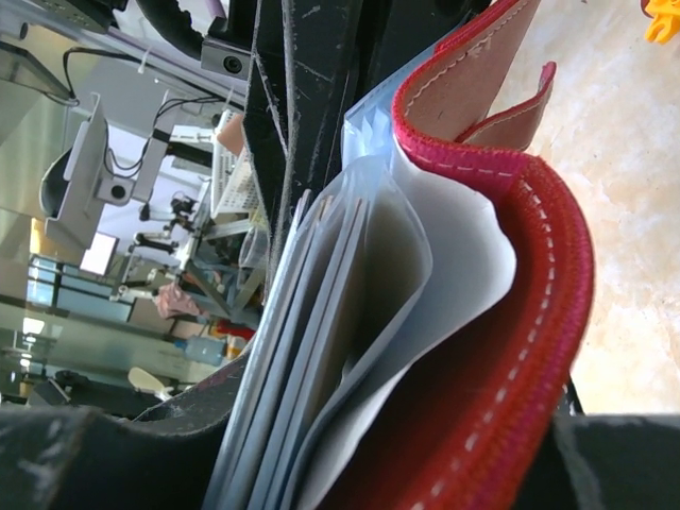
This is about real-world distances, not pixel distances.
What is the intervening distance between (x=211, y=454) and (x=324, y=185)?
0.060m

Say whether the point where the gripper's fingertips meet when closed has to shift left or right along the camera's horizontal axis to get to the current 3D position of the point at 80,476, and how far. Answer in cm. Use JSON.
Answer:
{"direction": "left", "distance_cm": 2.0}

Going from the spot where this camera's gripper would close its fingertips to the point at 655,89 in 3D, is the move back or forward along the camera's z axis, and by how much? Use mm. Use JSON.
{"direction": "forward", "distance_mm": 147}

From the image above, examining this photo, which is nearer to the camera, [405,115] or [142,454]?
[142,454]

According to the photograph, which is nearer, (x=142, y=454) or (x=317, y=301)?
(x=142, y=454)

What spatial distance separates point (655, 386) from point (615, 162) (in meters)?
0.151

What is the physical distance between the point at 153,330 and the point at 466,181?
496.2 cm

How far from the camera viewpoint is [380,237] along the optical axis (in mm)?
73

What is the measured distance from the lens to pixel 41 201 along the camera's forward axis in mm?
592

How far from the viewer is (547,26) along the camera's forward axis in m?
0.419

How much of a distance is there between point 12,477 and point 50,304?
512.3 cm

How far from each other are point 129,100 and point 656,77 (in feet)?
2.656

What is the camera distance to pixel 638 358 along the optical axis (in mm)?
252

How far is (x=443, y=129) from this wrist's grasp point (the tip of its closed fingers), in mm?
71

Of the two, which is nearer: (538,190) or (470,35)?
(538,190)

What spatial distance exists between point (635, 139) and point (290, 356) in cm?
32.4

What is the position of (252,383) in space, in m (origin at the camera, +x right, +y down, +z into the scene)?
(-0.011, 0.017, 0.061)

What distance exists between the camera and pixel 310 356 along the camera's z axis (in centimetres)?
6.0

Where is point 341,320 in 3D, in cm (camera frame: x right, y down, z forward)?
(0.0, 0.9, 6.6)

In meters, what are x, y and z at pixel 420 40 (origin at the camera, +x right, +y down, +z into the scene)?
(0.017, -0.046, 0.098)

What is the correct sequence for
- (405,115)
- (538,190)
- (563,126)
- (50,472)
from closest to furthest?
1. (50,472)
2. (538,190)
3. (405,115)
4. (563,126)

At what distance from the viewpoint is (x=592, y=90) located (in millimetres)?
345

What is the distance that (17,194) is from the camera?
4.204m

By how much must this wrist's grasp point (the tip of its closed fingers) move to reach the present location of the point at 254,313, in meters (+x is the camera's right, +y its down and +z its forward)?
(-0.738, 0.490, 3.858)

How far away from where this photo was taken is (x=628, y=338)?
0.261 metres

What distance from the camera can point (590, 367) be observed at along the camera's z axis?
27.7cm

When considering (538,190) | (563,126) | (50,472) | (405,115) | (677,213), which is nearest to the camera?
(50,472)
